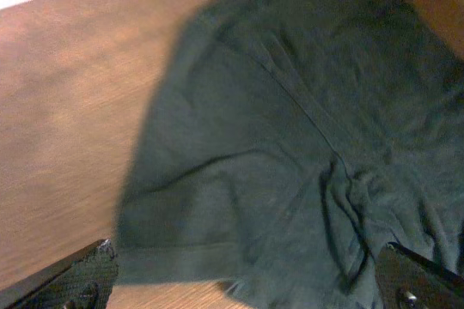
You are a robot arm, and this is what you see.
Prompt: In this image, how far are the gripper's fingertips from the T-shirt located at (331, 144)? Report lengths in inches. A rough figure will do. Digits only.
Response: 6

